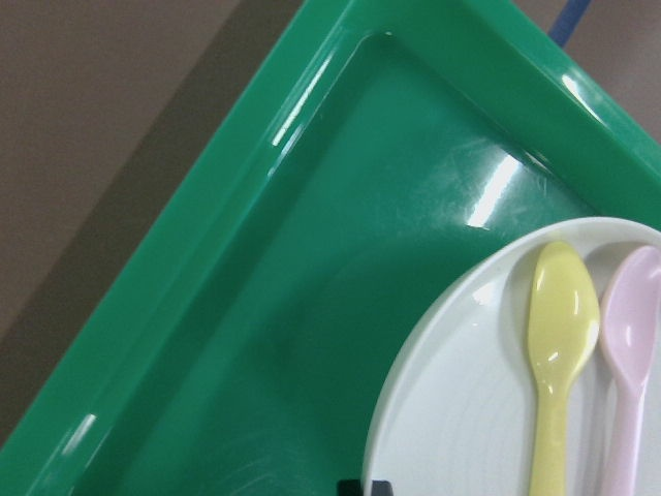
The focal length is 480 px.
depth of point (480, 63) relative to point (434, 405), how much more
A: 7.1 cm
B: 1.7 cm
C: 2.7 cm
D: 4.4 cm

C

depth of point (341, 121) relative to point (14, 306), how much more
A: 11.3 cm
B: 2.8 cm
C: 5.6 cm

B

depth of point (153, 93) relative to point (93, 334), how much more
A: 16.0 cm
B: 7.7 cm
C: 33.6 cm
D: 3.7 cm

D

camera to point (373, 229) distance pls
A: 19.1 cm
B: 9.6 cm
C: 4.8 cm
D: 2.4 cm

A

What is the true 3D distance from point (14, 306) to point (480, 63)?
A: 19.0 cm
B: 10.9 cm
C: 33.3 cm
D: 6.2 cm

A

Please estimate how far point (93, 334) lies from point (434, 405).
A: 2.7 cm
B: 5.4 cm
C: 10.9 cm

C

